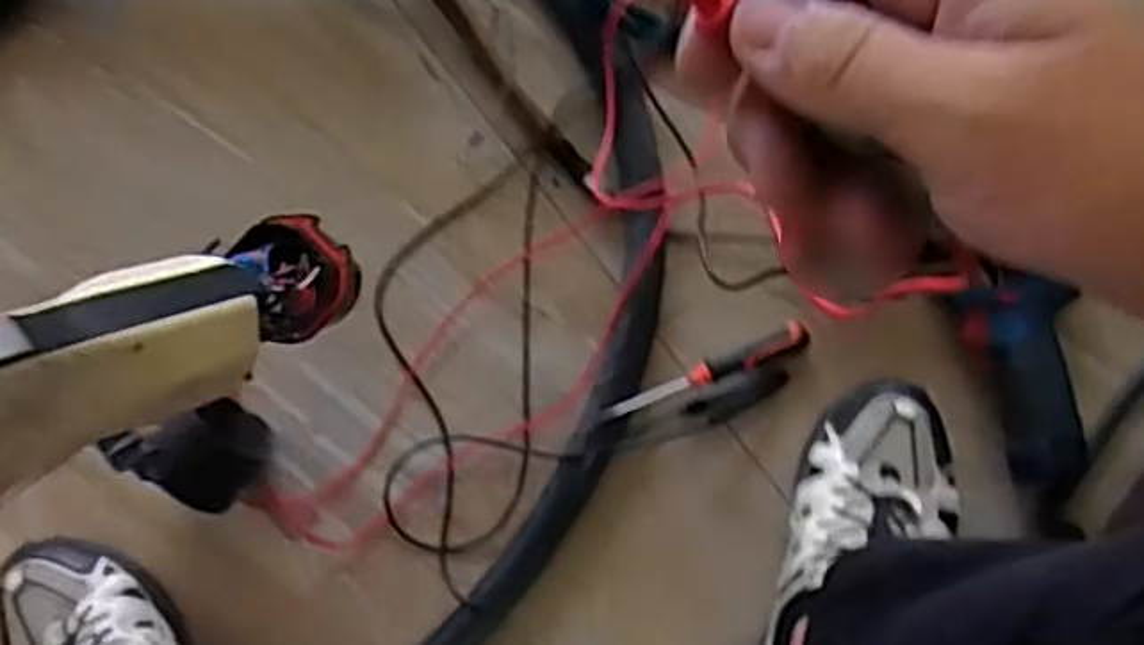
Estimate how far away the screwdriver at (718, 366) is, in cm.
74.3
